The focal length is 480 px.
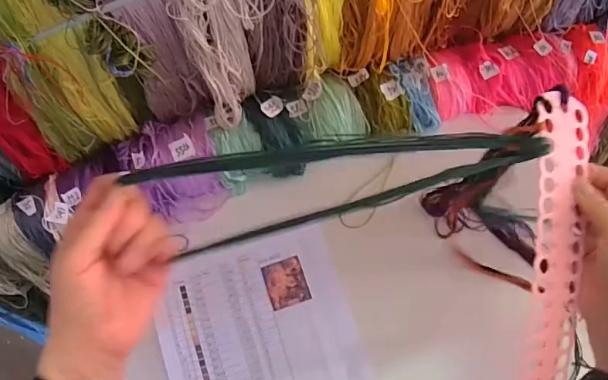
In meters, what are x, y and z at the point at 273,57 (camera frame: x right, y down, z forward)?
(-0.030, -0.144, 0.498)

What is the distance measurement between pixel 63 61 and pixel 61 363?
28.2 centimetres

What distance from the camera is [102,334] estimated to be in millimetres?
290

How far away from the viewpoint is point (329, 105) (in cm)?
53.9

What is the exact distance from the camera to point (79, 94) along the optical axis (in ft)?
1.44

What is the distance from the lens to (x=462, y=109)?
1.889 feet

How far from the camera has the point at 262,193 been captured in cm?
56.8

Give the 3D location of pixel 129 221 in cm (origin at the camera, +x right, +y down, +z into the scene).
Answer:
(-11.7, 1.9, 30.7)

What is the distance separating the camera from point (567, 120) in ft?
1.15

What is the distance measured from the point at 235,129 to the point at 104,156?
0.15 metres

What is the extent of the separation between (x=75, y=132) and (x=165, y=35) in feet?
0.52

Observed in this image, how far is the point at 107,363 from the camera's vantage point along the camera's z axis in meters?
0.29

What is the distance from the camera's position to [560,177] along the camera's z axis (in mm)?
347

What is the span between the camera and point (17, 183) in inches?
20.40

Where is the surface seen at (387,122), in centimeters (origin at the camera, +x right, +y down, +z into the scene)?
(10.0, -8.3, 56.8)
